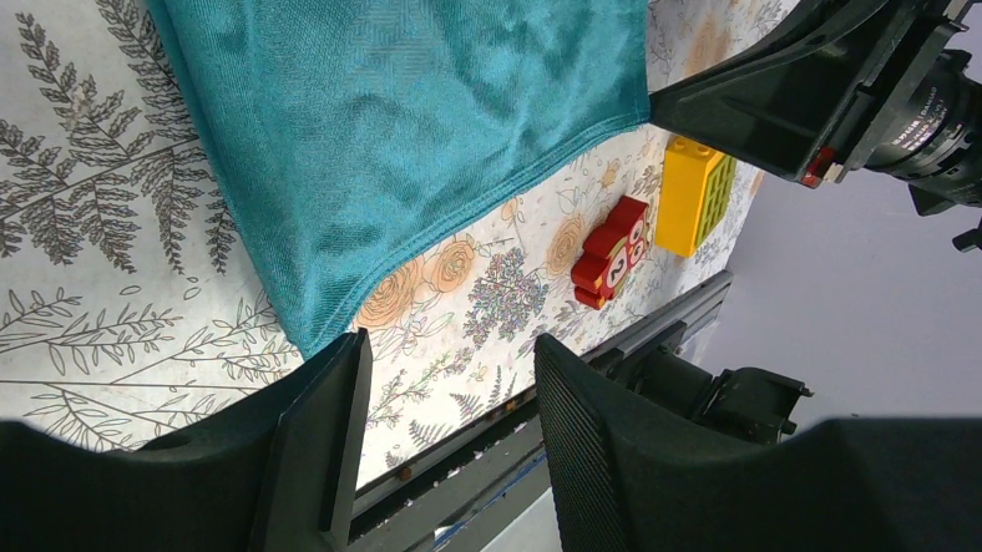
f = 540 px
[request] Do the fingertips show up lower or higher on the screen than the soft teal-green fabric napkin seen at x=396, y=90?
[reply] Lower
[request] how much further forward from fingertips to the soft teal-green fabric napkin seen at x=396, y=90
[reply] Roughly 0.079 metres
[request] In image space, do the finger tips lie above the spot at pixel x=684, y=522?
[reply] Yes
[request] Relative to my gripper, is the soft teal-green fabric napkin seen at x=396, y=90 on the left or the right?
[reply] Left
